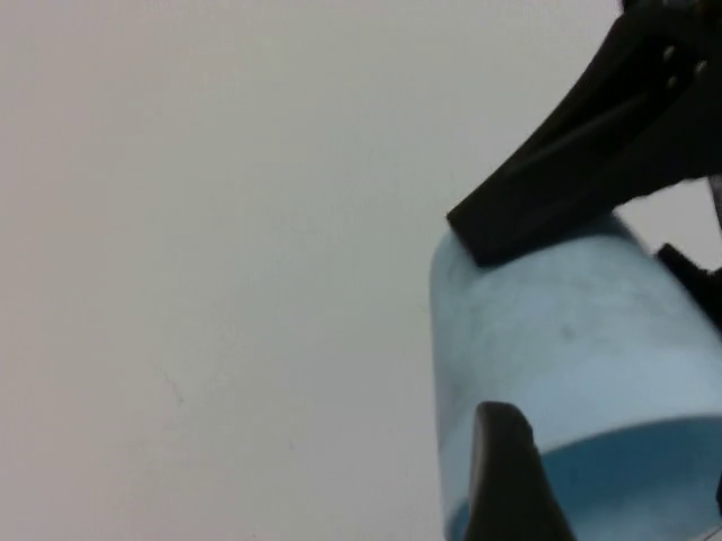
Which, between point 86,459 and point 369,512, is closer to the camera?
point 86,459

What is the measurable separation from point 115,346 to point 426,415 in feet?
0.67

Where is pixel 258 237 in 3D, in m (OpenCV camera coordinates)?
(-0.062, -0.024, 0.404)

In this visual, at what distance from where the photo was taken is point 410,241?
1.413ft

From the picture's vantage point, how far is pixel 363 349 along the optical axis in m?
0.44

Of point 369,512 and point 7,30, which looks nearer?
point 7,30

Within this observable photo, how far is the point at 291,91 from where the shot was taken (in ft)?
1.33

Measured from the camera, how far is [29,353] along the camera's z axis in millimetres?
360

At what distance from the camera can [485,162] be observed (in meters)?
0.44

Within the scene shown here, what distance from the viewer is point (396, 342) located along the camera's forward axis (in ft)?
1.45

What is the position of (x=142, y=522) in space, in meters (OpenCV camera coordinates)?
(-0.125, 0.139, 0.392)

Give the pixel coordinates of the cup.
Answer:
(575, 361)

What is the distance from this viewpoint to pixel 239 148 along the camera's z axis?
39.6 centimetres

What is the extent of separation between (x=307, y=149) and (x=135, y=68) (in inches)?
4.05

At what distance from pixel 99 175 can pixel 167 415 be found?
139 mm

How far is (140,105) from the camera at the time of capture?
377 millimetres

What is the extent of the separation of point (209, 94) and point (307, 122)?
0.190 ft
